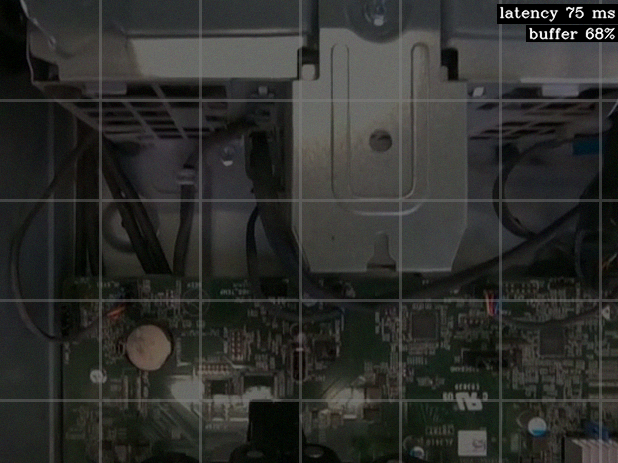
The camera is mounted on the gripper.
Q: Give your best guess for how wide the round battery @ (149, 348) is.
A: 0.020 meters
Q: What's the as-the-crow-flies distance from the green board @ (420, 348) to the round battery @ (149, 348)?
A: 0.120 meters
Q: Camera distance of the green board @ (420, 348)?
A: 0.210 meters
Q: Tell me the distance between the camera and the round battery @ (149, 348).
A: 0.204 meters
